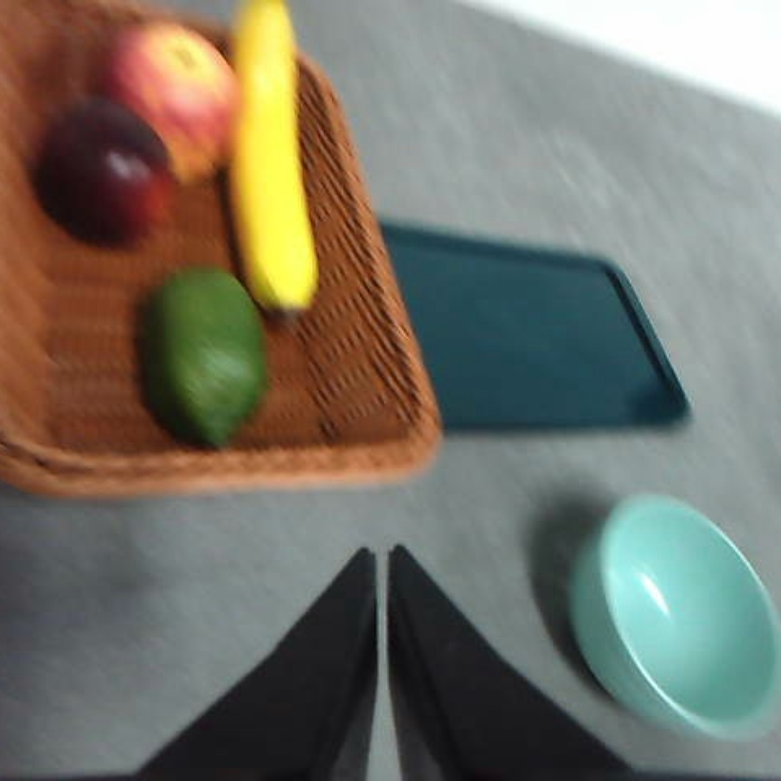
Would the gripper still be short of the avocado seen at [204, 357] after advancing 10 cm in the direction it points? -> Yes.
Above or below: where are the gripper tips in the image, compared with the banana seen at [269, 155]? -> Below.
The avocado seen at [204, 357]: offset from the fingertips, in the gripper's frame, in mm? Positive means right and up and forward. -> -76, -24, 191
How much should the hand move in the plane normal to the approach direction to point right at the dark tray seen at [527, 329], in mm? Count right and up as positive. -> 101, -71
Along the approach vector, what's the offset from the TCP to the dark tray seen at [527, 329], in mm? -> 400
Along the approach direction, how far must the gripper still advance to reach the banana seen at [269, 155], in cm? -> 31.6
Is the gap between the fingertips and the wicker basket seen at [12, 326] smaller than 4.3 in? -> No.
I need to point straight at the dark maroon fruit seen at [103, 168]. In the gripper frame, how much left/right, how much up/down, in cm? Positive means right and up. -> -12.7, 4.8
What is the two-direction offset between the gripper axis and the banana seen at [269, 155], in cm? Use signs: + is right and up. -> -6.3, 5.1
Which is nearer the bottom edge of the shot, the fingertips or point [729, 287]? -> The fingertips.
